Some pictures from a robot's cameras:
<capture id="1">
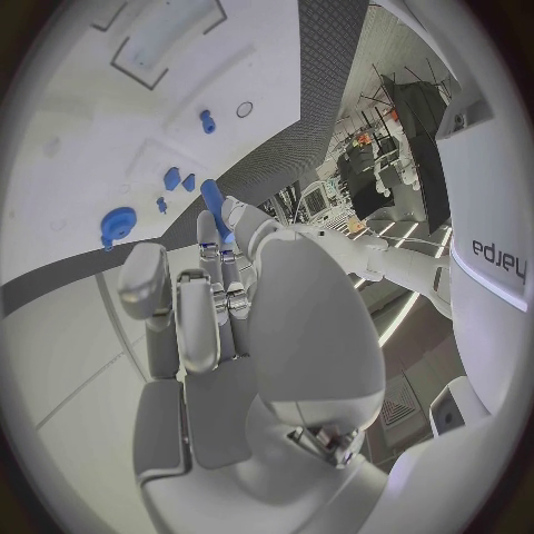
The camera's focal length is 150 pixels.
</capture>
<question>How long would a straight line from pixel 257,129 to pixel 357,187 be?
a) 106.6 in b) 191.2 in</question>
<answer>a</answer>
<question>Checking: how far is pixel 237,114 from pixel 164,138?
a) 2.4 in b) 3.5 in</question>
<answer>b</answer>
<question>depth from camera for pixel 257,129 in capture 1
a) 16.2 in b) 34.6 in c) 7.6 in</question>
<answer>c</answer>
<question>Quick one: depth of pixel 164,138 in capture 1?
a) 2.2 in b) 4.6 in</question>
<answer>b</answer>
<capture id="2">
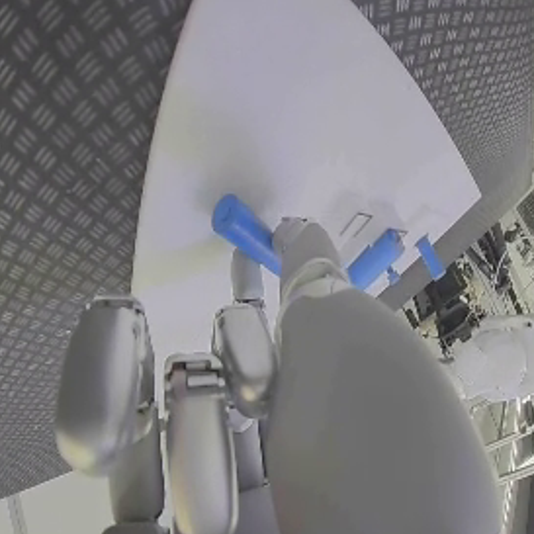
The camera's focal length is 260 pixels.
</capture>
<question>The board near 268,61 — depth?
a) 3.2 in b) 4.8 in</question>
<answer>a</answer>
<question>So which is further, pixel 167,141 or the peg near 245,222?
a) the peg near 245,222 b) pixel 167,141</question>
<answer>a</answer>
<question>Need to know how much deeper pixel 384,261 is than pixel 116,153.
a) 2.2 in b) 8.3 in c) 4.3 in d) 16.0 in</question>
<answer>c</answer>
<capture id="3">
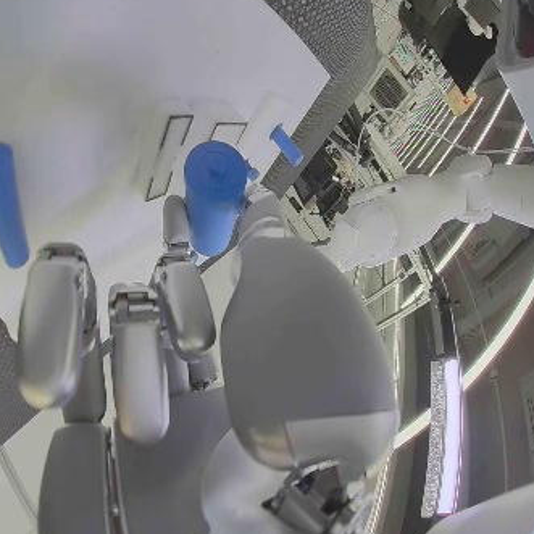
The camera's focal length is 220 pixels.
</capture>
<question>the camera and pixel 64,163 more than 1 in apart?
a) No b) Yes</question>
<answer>b</answer>
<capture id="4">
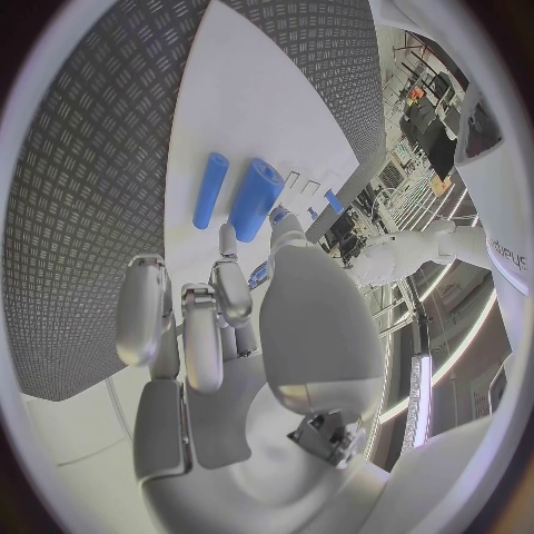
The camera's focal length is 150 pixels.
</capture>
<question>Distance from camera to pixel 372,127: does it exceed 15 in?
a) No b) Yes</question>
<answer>a</answer>
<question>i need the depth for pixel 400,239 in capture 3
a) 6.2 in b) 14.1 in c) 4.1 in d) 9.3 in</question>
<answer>b</answer>
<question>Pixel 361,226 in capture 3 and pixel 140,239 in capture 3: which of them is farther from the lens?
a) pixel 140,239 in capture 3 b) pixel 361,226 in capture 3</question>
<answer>b</answer>
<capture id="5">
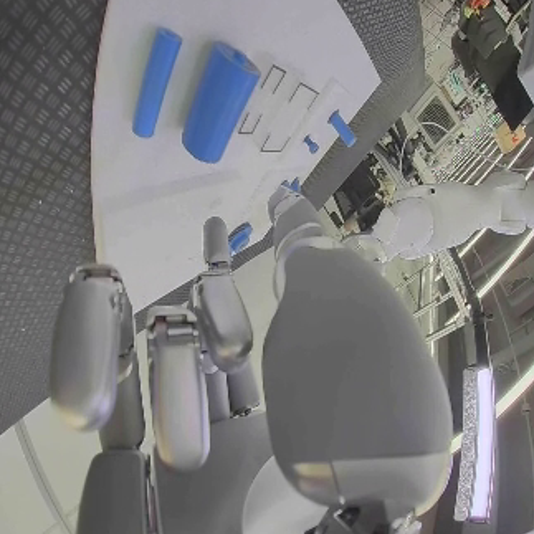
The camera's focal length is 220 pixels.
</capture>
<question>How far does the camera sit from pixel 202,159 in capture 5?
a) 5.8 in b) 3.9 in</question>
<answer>a</answer>
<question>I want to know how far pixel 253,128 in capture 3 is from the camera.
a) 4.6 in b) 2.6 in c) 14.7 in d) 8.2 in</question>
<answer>d</answer>
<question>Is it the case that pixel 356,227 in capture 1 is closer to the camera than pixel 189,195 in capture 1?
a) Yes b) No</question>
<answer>b</answer>
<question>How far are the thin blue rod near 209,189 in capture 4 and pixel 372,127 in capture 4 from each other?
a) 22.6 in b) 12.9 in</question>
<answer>b</answer>
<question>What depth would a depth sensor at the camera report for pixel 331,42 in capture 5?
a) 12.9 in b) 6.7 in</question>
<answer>b</answer>
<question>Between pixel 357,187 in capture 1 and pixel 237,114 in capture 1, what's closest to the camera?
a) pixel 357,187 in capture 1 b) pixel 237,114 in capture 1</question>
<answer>b</answer>
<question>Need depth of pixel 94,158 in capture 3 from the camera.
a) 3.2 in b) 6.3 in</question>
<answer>a</answer>
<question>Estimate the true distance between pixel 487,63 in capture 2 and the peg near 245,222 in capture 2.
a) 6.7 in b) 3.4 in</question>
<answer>a</answer>
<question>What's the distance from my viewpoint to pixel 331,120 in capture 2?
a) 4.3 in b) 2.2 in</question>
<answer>a</answer>
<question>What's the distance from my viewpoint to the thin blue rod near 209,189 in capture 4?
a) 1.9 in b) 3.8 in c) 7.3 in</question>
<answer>b</answer>
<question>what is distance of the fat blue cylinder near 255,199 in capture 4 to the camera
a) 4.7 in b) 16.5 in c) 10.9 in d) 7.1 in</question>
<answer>a</answer>
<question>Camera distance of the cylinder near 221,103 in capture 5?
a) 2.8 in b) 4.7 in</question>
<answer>b</answer>
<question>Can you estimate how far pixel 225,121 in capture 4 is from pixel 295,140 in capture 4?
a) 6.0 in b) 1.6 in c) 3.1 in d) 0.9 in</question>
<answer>c</answer>
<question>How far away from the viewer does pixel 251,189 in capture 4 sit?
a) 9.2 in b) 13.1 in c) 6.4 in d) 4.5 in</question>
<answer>d</answer>
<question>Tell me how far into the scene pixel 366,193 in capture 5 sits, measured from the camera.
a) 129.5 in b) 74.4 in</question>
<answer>b</answer>
